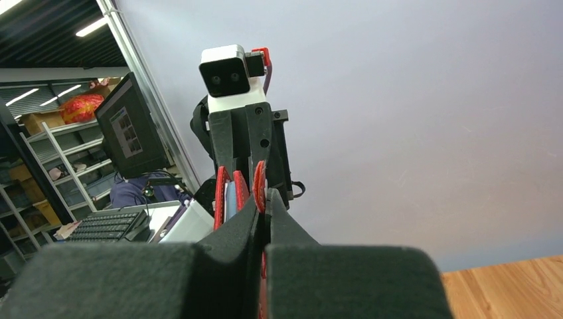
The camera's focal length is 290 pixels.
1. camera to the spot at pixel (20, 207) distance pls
It's 3736mm away.
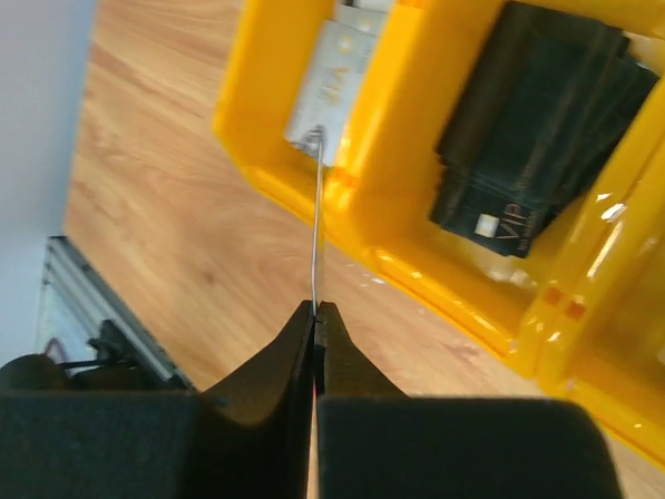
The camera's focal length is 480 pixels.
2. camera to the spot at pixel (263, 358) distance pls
It's 99mm away.
